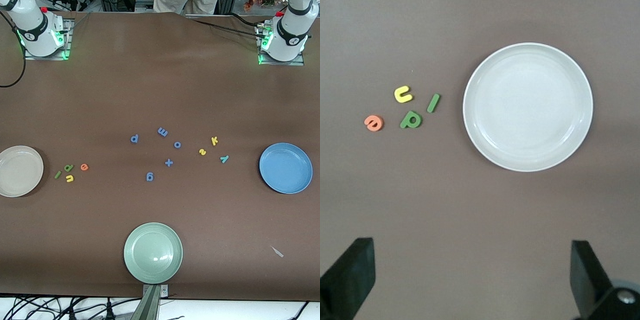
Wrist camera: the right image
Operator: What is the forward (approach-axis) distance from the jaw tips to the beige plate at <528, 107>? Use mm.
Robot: roughly 374 millimetres
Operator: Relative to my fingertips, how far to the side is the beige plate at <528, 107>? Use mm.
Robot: right: 62 millimetres
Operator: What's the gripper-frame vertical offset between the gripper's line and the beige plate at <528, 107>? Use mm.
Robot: up: 46 millimetres
